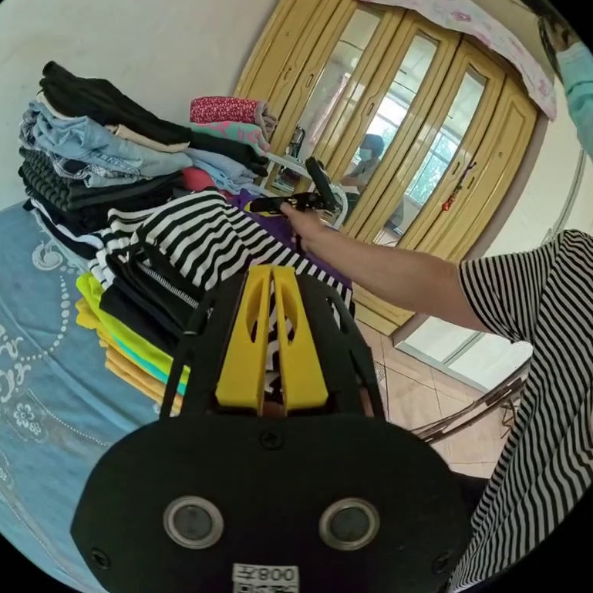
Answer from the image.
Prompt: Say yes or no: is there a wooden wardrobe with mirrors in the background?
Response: Yes, there is

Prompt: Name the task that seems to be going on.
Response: Folding and stacking clothes

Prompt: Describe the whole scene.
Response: A black gripper with yellow fingers points toward piles of folded clothes on a blue patterned cover. A person's arm reaches in from the right, holding a black device near the clothes. A wooden wardrobe with mirrored doors stands in the background.

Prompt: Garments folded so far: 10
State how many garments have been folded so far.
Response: 10 garments

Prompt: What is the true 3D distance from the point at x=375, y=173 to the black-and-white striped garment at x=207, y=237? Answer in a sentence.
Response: Measured point to point, the point at x=375, y=173 and the black-and-white striped garment at x=207, y=237 are 69.1 in apart.

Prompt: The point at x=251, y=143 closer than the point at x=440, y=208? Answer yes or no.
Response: yes

